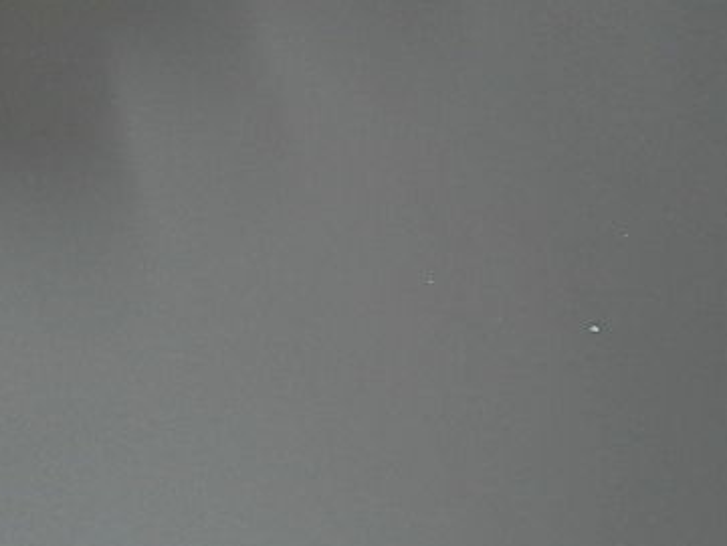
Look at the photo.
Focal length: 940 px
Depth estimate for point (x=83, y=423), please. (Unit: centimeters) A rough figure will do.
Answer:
38
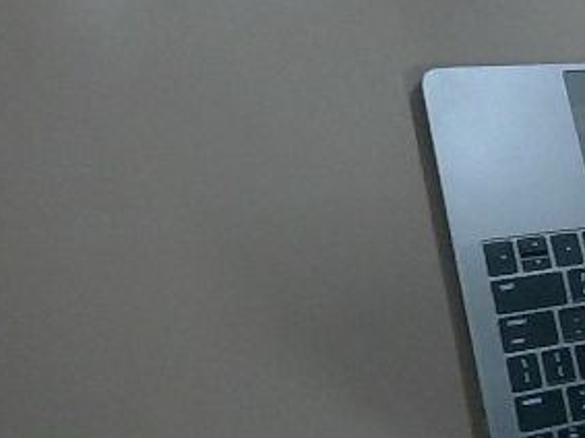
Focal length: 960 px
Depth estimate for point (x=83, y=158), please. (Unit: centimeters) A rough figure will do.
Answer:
43
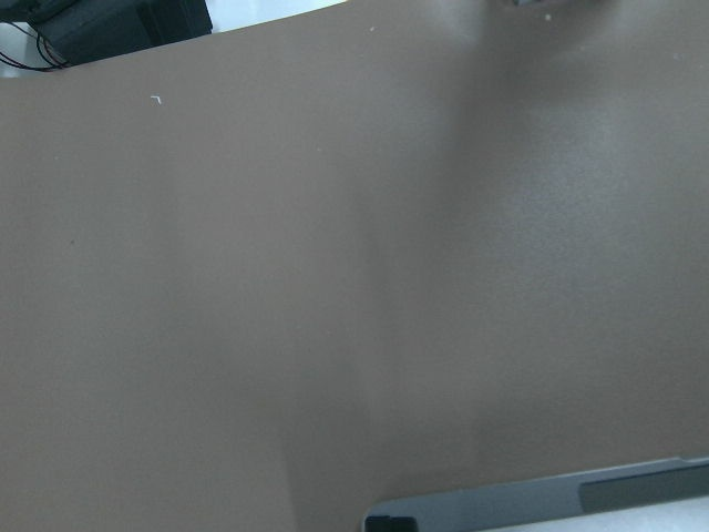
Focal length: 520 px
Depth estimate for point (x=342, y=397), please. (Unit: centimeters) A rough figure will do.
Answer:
23
